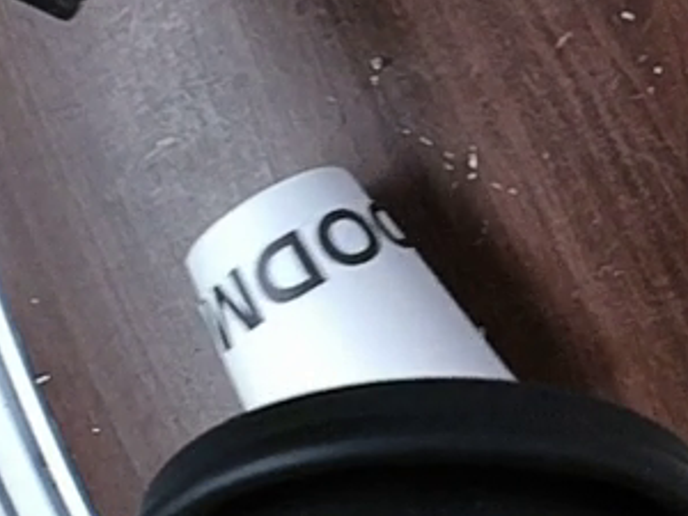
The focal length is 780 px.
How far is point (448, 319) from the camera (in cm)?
22.3
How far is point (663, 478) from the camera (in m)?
0.081
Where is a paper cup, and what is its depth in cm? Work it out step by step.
Location: (319, 301)
Endpoints: (222, 361), (426, 266)
Size in pixels = √((426 - 222)² + (361 - 266)²) = 225 px
Actual size ≈ 6.6 cm
Distance from the camera = focal length · actual size / size in pixels = 780 · 6.6 / 225 = 22.9 cm
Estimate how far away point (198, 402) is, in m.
0.289
